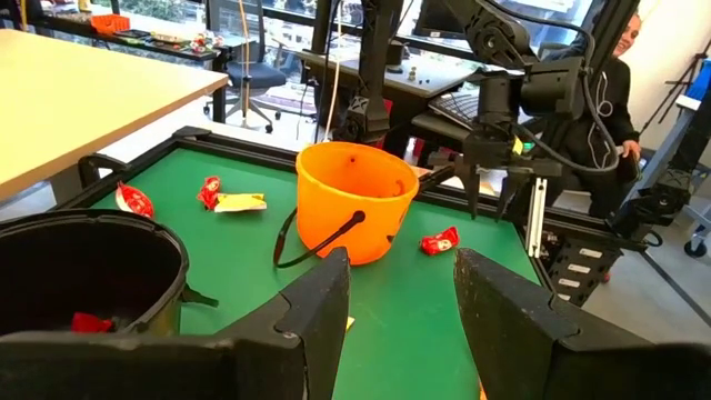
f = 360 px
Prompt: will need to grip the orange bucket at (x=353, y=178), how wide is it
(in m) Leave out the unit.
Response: 0.156

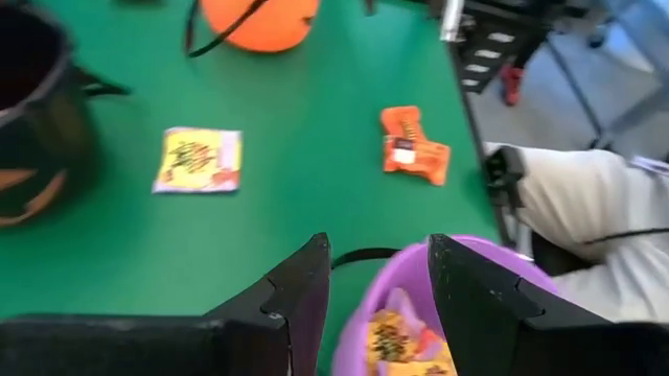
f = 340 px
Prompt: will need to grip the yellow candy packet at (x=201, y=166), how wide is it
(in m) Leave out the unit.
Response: 0.081

